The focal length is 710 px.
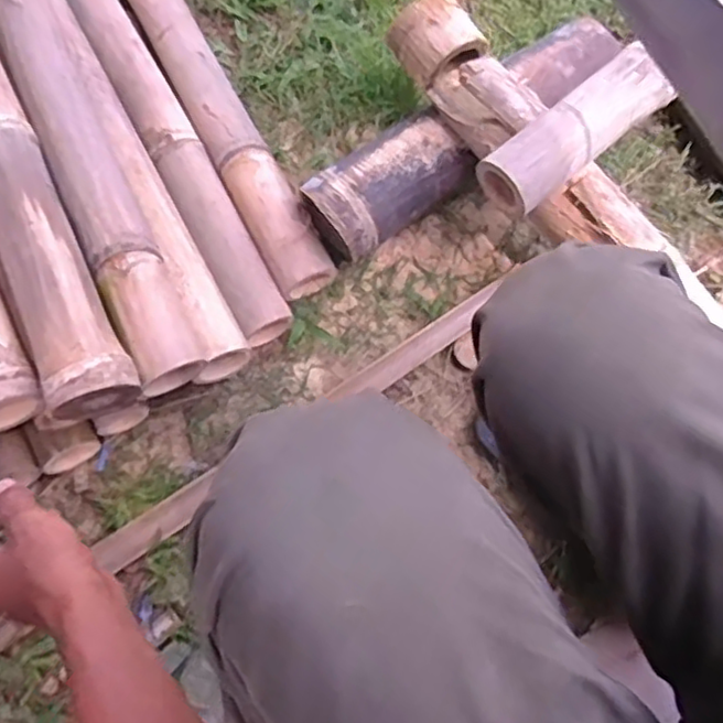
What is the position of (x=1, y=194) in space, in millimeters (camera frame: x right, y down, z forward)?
(-330, -156, 664)

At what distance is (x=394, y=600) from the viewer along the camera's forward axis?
260 millimetres

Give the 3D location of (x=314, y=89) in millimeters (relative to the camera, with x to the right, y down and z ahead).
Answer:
(-61, -350, 877)

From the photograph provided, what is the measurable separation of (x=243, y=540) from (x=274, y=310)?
518 millimetres

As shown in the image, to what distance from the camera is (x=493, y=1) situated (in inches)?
36.59

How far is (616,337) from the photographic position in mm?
304

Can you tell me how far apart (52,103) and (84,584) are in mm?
493

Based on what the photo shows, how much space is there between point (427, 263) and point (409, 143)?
142mm

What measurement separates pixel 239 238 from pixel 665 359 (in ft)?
1.844

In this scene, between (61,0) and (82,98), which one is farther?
(61,0)

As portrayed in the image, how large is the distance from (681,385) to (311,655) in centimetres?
18.1

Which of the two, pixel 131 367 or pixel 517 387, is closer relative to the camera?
pixel 517 387

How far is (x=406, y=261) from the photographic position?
819mm

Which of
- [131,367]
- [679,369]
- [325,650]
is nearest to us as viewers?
[325,650]

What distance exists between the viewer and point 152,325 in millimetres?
665

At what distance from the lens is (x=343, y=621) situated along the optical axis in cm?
25.6

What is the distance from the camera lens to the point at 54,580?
49.8 centimetres

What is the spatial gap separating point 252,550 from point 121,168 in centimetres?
59.7

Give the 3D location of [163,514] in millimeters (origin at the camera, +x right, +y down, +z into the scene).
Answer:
(-189, 142, 740)

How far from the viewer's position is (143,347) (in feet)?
2.169

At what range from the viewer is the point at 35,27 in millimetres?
764

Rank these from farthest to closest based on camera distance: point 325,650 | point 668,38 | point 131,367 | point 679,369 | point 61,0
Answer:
point 61,0
point 131,367
point 668,38
point 679,369
point 325,650

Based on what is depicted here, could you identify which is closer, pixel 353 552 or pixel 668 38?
pixel 353 552
